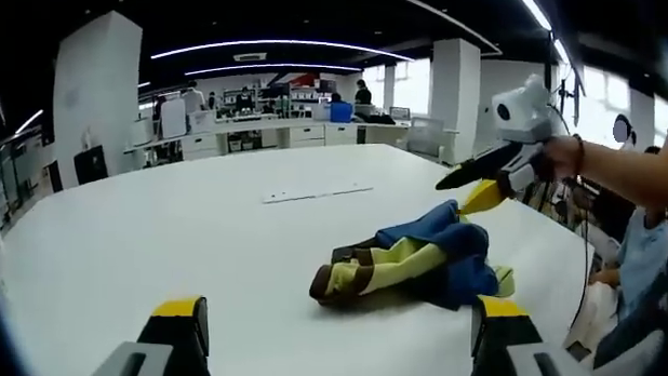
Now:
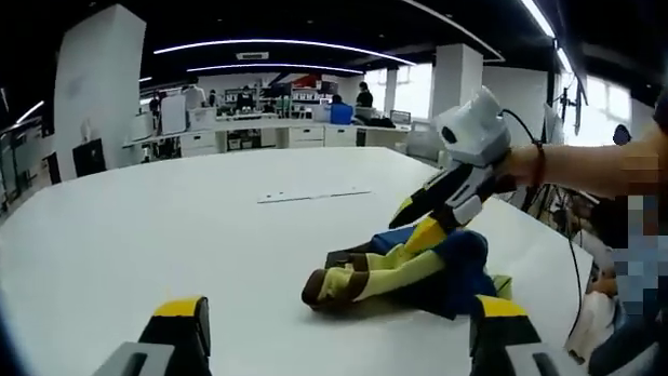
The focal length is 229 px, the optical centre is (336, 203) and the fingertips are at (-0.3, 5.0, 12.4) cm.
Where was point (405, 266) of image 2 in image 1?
[409, 259]
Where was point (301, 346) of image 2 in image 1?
[309, 340]
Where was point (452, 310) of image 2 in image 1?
[456, 301]
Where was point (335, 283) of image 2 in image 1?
[341, 278]
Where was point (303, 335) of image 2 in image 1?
[310, 330]
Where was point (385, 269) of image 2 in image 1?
[389, 263]
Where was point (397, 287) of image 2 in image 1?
[401, 281]
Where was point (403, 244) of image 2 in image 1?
[407, 238]
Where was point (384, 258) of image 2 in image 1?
[388, 252]
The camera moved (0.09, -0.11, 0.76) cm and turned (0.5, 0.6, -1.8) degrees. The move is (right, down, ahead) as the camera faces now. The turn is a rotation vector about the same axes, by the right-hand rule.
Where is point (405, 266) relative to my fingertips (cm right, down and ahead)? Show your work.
Same point in image 1: (409, 259)
Lens distortion: small
Corrected for the turn = (409, 259) rotated by (-0.5, -0.6, 1.8) degrees = (405, 263)
Shift in y = 263 - 266 = -3 px, too small to triangulate
Depth by eye: about 24.6 cm
Right of the camera: about 7.9 cm
Down from the camera: about 7.2 cm
Offset = (right, down, depth) - fingertips = (7.9, 7.2, 24.6) - (-0.3, 5.0, 12.4) = (8.2, 2.2, 12.2) cm
Between the fingers? no
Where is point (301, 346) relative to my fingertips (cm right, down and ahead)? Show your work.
Same point in image 1: (309, 340)
Lens distortion: too large to triangulate
Depth by eye: about 20.2 cm
Right of the camera: about -3.7 cm
Down from the camera: about 14.8 cm
Offset = (right, down, depth) - fingertips = (-3.7, 14.8, 20.2) - (-0.3, 5.0, 12.4) = (-3.4, 9.8, 7.8) cm
Between the fingers? no
